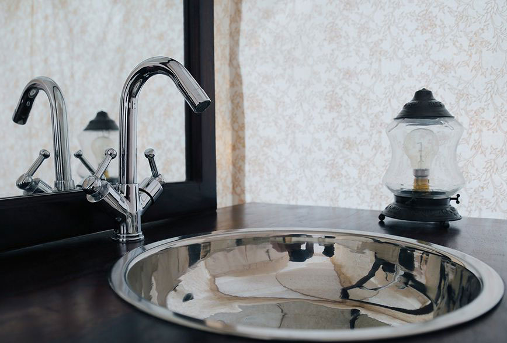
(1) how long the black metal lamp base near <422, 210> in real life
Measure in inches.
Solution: 4.9 inches
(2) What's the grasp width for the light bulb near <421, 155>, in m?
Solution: 0.054 meters
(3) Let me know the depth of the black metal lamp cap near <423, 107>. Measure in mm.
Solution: 1050 millimeters
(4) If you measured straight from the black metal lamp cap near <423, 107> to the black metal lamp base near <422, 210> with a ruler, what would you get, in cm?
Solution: 17.3 centimeters
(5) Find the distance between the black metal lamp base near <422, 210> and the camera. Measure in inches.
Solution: 40.7 inches
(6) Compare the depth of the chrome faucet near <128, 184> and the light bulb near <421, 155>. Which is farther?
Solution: the light bulb
